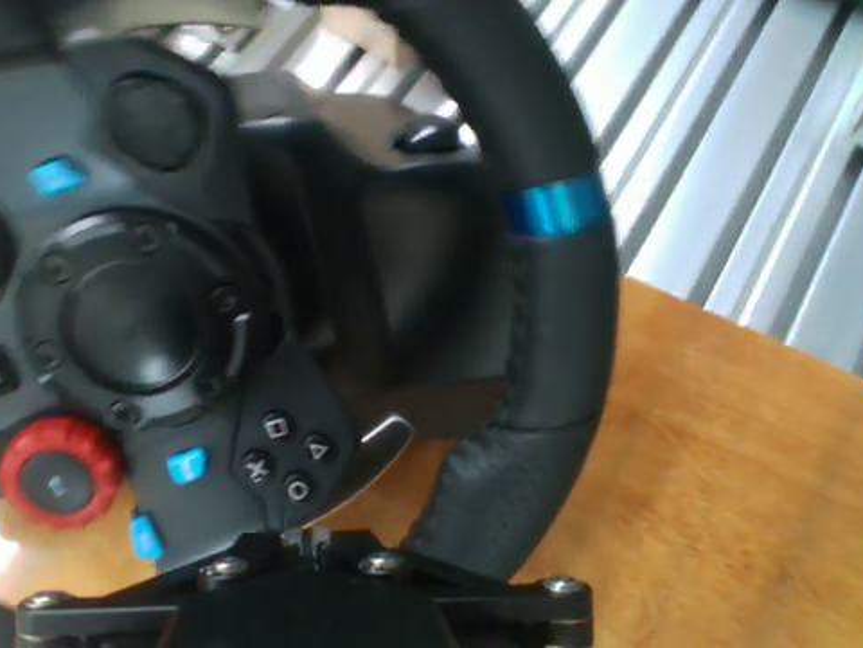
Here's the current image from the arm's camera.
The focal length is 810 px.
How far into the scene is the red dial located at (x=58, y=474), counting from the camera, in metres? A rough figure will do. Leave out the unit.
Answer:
0.25
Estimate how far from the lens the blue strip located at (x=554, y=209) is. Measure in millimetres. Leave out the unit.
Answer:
218
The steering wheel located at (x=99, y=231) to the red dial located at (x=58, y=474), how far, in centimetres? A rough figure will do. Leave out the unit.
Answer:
8
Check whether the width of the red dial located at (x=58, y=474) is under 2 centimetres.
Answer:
No
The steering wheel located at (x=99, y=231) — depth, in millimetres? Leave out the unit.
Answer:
232
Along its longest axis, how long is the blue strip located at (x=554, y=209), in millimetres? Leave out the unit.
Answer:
26
